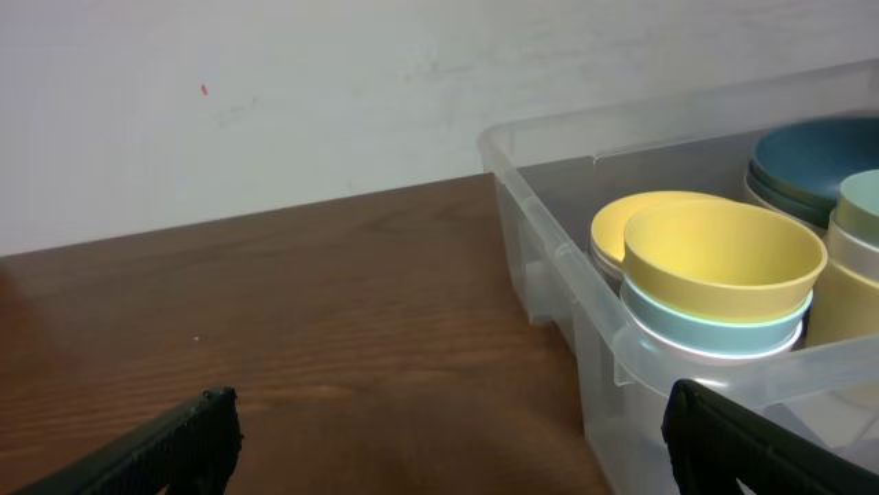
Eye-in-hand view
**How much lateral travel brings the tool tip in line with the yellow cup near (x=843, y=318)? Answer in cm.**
Right: 20.9 centimeters.

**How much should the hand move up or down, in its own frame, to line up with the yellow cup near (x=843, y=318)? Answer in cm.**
Down: 6.1 centimeters.

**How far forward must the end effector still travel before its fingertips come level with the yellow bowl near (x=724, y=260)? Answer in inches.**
4.6 inches.

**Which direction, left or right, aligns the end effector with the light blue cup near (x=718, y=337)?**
Right.

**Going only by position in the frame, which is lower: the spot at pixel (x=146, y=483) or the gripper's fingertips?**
The spot at pixel (x=146, y=483).

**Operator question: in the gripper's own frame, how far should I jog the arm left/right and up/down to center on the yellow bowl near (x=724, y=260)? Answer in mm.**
Right: 134 millimeters, then down: 25 millimeters.

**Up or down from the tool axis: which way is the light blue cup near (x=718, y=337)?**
Down.

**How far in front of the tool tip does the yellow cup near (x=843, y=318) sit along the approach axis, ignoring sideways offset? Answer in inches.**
4.7 inches.

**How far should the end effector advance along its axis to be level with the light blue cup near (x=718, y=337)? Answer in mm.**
75 millimeters.

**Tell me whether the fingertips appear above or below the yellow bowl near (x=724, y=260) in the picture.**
Below.

